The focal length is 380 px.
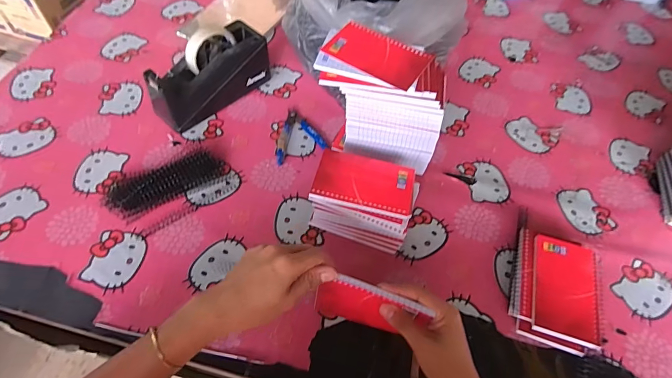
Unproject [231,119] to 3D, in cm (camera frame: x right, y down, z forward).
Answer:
(-18.2, -12.1, 66.1)

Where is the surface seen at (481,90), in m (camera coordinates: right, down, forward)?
(0.283, -0.191, 0.739)

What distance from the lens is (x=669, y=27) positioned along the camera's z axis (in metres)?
0.90

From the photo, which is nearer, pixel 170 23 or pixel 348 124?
pixel 348 124

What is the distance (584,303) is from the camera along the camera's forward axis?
1.593ft

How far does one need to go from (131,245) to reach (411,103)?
1.403 feet

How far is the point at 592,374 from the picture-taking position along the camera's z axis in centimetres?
45.6

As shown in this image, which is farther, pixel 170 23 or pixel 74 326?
pixel 170 23

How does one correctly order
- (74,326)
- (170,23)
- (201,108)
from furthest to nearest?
(170,23), (201,108), (74,326)

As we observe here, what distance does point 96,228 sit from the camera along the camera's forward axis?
0.54 m

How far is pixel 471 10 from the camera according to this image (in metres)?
0.90

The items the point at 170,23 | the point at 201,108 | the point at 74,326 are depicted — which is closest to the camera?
the point at 74,326

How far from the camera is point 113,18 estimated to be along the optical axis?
81.1cm

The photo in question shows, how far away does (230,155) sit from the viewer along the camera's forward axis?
0.62 meters

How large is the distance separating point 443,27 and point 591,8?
0.56 metres

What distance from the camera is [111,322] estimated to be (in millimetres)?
469

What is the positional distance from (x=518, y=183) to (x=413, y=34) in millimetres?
290

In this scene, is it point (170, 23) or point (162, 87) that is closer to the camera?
point (162, 87)

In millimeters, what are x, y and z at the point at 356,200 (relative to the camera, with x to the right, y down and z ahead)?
(26, 15, 496)

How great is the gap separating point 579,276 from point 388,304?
27.9 centimetres

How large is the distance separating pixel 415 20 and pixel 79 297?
605 mm

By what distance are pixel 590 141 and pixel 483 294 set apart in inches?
14.96

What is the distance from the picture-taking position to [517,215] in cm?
58.1
